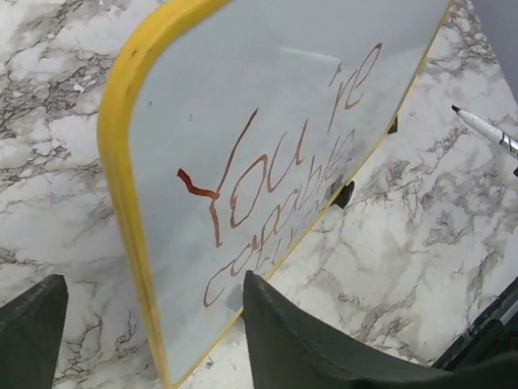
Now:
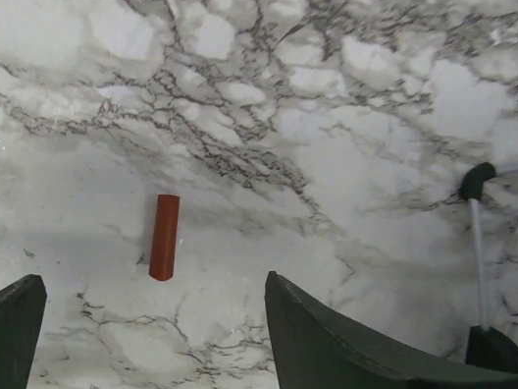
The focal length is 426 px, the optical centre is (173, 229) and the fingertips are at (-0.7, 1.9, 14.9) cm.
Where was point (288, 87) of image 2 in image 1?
out of view
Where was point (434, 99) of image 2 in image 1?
[64, 141]
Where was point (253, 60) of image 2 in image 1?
out of view
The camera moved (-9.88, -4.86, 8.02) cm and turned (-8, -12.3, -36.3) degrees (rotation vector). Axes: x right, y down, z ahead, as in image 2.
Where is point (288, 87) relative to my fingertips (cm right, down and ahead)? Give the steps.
Match in image 1: out of view, so can't triangulate
Depth ~ 22.2 cm
Right of the camera = (x - centre x) * depth / focal length = (288 - 173) * 22.2 / 426 = 6.0 cm
Down from the camera = (y - centre y) * depth / focal length = (87 - 229) * 22.2 / 426 = -7.4 cm
Offset = (right, down, depth) - fingertips = (6.0, -7.4, 22.2) - (-0.7, 1.9, 14.9) = (6.7, -9.3, 7.3) cm
Is that point where the fingertips would close? no
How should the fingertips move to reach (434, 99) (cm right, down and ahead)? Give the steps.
Match in image 1: (64, 141)
Lens distortion: small
Without the rotation = (64, 141) rotated by (8, 12.3, 36.3) degrees = (243, 61)
Parallax in x = 243 - 434 = -191 px
Pixels from centre = 243 - 173 = 70 px
Depth = (focal length * move right - pixels from centre * move ahead) / parallax = (426 * (-9.88) - 70 * 8.02) / (-191) = (-4208.88 - 561.4) / (-191) = -4770.28 / (-191) = 25.0 cm
Right of the camera ~ 15.5 cm
Down from the camera ~ -7.7 cm
Offset = (right, down, depth) - fingertips = (15.5, -7.7, 25.0) - (-0.7, 1.9, 14.9) = (16.2, -9.6, 10.1) cm
Is that point where the fingertips would close? no
